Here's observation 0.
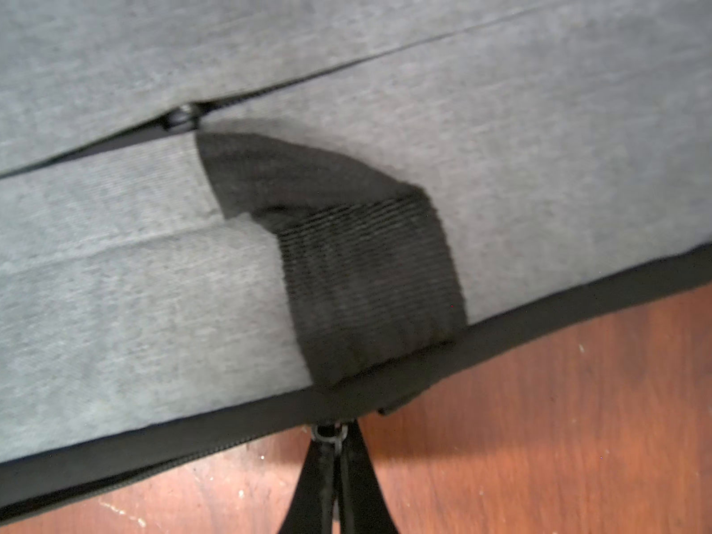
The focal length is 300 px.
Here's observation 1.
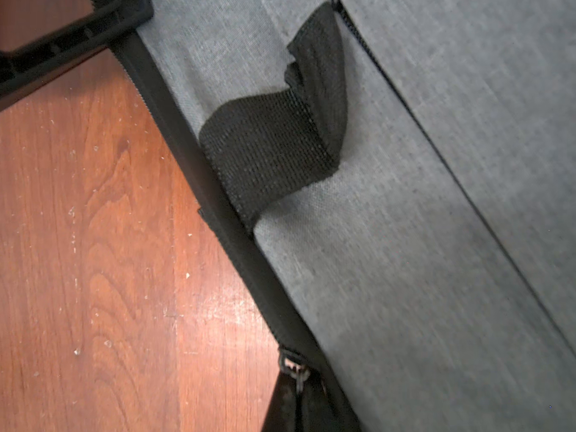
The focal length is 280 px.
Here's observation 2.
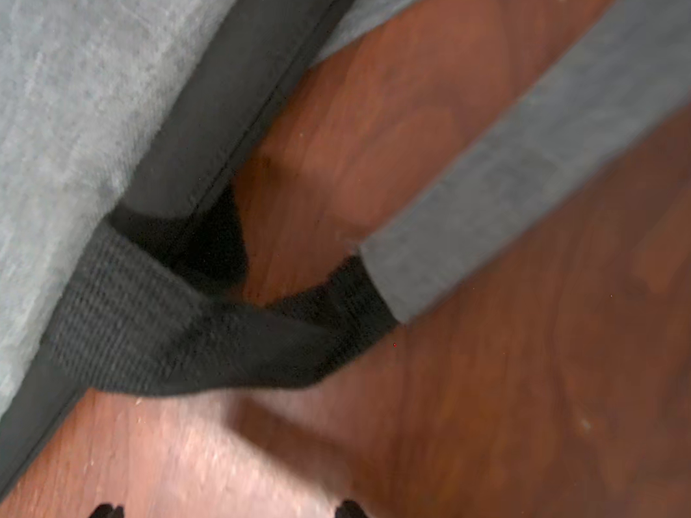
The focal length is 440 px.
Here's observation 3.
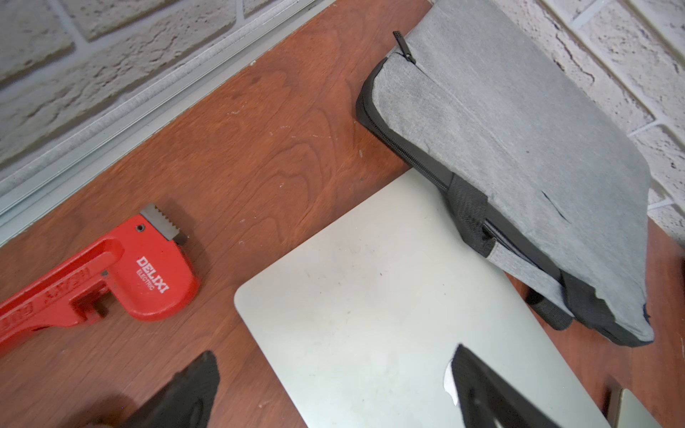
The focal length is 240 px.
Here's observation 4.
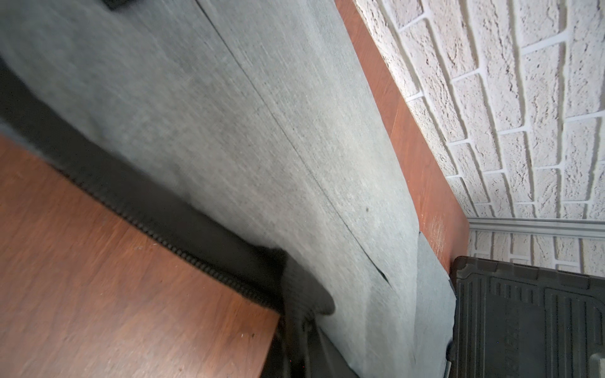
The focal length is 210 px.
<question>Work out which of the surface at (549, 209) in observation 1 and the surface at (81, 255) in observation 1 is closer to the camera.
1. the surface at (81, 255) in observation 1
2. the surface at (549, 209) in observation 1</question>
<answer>2</answer>
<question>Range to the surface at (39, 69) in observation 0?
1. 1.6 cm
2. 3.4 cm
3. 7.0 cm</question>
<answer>3</answer>
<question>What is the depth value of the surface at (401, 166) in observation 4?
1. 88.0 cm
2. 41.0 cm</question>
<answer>2</answer>
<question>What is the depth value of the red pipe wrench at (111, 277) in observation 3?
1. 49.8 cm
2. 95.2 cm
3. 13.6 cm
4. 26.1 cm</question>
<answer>3</answer>
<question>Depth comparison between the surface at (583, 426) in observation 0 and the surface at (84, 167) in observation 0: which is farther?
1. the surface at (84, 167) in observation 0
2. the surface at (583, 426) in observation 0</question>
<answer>2</answer>
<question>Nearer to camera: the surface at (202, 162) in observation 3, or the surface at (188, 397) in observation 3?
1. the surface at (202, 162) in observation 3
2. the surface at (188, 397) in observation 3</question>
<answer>2</answer>
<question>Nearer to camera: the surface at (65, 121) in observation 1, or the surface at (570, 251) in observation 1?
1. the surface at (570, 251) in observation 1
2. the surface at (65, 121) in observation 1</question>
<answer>1</answer>
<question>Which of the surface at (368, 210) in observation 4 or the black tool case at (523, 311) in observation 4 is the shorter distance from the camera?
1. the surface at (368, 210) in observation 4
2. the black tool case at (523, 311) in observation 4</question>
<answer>1</answer>
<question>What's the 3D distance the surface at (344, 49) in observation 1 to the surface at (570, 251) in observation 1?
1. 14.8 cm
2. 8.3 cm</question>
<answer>2</answer>
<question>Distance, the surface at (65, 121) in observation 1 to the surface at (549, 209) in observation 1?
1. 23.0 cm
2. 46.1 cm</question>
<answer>1</answer>
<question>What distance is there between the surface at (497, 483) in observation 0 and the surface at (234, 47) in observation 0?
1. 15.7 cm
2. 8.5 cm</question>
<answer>1</answer>
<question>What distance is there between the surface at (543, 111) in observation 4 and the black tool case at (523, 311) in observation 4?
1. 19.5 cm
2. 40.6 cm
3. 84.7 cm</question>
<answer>2</answer>
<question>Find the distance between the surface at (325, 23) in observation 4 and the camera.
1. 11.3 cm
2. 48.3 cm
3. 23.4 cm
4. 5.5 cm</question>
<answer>3</answer>
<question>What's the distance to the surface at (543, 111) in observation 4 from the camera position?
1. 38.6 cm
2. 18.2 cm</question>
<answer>1</answer>
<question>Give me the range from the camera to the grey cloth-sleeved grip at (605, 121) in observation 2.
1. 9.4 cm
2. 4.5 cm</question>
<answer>1</answer>
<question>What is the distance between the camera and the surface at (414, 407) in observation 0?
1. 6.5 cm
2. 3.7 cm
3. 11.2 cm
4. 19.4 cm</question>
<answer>3</answer>
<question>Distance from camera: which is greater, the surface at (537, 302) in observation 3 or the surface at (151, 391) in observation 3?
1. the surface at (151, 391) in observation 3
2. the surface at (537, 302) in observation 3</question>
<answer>2</answer>
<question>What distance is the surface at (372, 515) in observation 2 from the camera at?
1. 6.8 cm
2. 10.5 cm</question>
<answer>2</answer>
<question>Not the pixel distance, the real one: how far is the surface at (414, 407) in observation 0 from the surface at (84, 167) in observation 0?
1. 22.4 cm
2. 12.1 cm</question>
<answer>2</answer>
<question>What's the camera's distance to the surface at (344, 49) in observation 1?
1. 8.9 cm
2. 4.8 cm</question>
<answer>1</answer>
